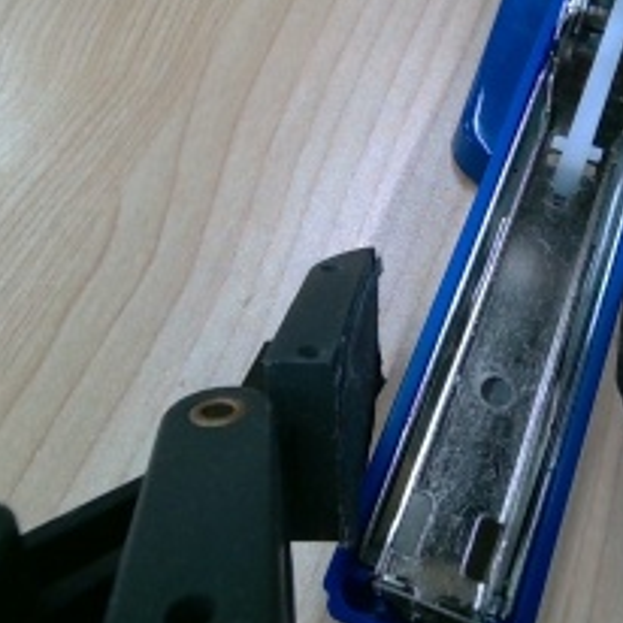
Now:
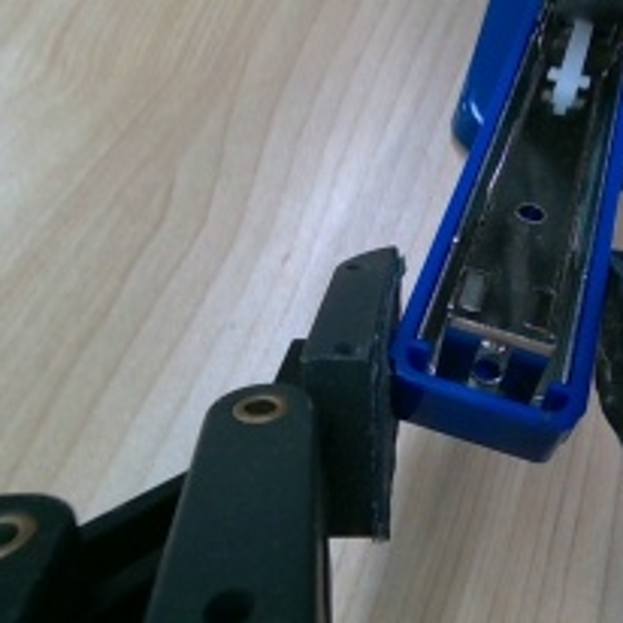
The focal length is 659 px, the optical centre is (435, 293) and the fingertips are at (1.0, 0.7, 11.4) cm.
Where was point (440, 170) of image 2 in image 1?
[431, 193]
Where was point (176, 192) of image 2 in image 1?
[123, 217]
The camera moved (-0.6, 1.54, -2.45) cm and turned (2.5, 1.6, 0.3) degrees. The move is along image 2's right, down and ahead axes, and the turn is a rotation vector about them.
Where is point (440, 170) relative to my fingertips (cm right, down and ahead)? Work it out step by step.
Match in image 1: (431, 193)
Lens distortion: small
Without the rotation = (431, 193) rotated by (-2.5, -1.6, -0.3) degrees = (412, 222)
Shift in y = 222 − 170 = 52 px
Pixels from centre = 222 − 293 = -71 px
Depth = (focal length × move down − pixels from centre × move ahead) ÷ shift = (659 × 1.54 − (-71) × (-2.45)) ÷ 52 = (1014.86 − 173.95) ÷ 52 = 840.91 ÷ 52 = 16.2 cm
Right of the camera = (x − centre x) × depth ÷ focal length = (440 − 435) × 16.2 ÷ 659 = 0.1 cm
Down from the camera = (y − centre y) × depth ÷ focal length = (170 − 293) × 16.2 ÷ 659 = -3.0 cm
From the fingertips = (right, down, depth) − fingertips = (0.1, -3.0, 16.2) − (1.0, 0.7, 11.4) = (-0.9, -3.7, 4.8) cm
Between the fingers? no
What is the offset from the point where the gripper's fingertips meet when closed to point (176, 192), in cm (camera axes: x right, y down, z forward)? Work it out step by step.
Match in image 1: (123, 217)
Lens distortion: small
Without the rotation = (123, 217) rotated by (-2.5, -1.6, -0.3) degrees = (101, 247)
Shift in x = 101 − 176 = -75 px
Pixels from centre = 101 − 435 = -334 px
Depth = (focal length × move right − pixels from centre × move ahead) ÷ shift = (659 × (-0.6) − (-334) × (-2.45)) ÷ (-75) = (-395.4 − 818.3) ÷ (-75) = -1213.7 ÷ (-75) = 16.2 cm
Right of the camera = (x − centre x) × depth ÷ focal length = (176 − 435) × 16.2 ÷ 659 = -6.4 cm
Down from the camera = (y − centre y) × depth ÷ focal length = (192 − 293) × 16.2 ÷ 659 = -2.5 cm
From the fingertips = (right, down, depth) − fingertips = (-6.4, -2.5, 16.2) − (1.0, 0.7, 11.4) = (-7.4, -3.2, 4.8) cm
Between the fingers? no
